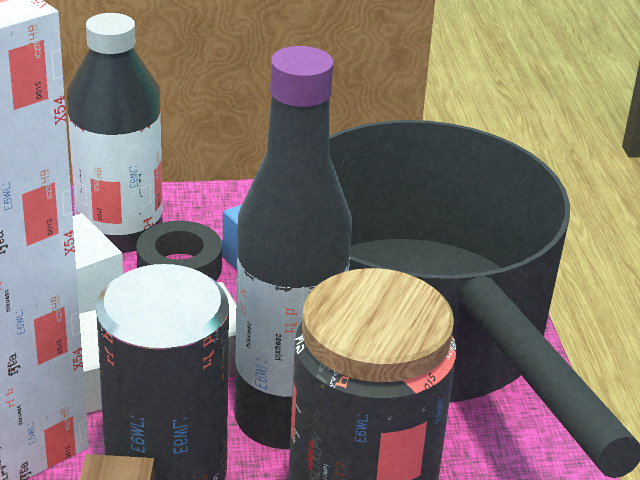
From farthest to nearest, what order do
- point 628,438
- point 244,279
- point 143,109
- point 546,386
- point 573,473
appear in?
point 143,109, point 573,473, point 244,279, point 546,386, point 628,438

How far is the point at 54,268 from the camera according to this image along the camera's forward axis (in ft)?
2.247

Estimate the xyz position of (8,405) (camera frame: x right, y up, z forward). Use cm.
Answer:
(-16.1, -8.6, 71.0)

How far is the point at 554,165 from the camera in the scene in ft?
8.556

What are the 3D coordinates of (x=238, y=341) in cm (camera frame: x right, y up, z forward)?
(-4.5, -5.6, 75.5)

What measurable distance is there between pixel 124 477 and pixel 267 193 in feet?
0.522

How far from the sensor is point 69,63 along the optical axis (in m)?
1.206

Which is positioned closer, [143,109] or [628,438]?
[628,438]

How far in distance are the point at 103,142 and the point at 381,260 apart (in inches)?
7.87

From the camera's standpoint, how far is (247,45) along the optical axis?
1219 mm

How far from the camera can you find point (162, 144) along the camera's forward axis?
4.156ft

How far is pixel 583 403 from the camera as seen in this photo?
641 millimetres

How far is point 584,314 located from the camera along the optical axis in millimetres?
2240

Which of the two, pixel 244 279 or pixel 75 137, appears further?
pixel 75 137

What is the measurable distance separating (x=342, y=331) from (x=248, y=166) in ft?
2.197

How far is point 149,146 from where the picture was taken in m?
0.884

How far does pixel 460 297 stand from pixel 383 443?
5.43 inches
